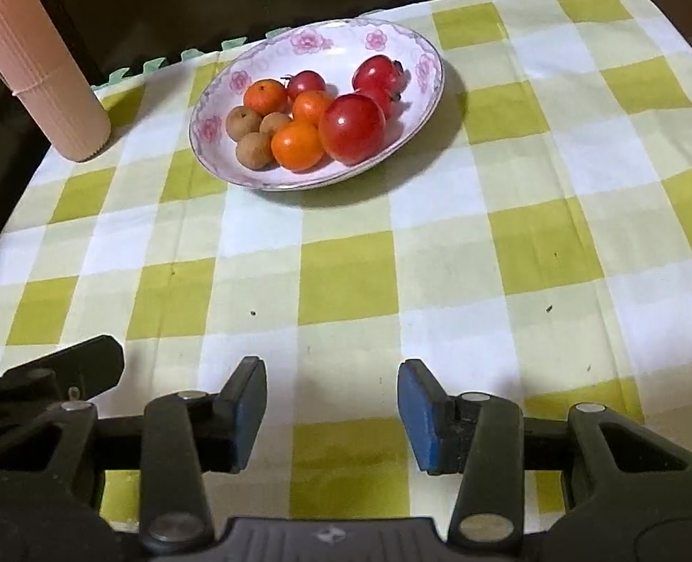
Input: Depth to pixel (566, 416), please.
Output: 224 millimetres
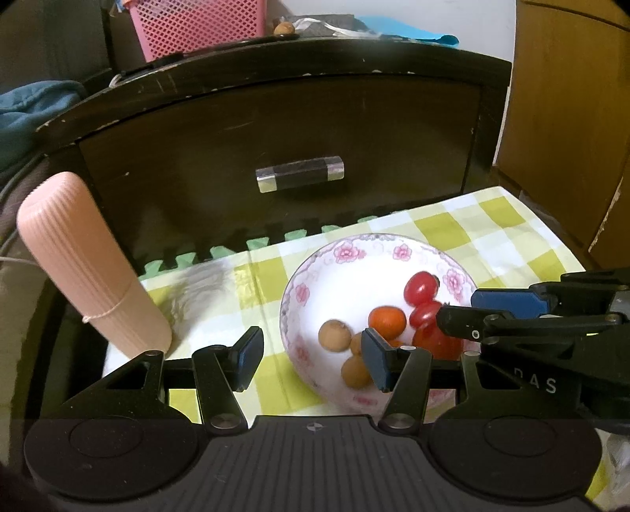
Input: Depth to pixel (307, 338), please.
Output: 246 millimetres
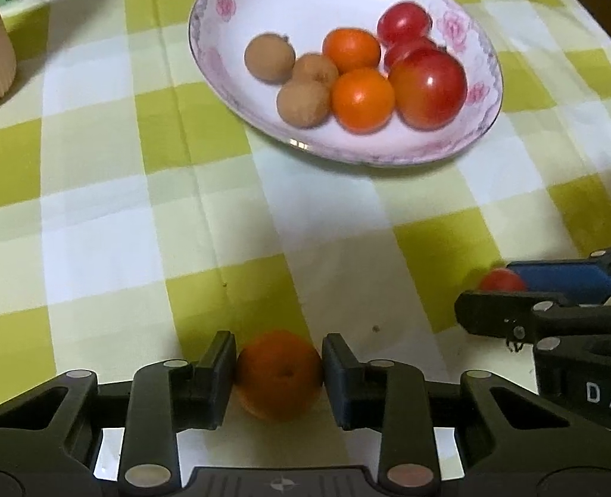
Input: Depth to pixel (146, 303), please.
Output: 183 millimetres
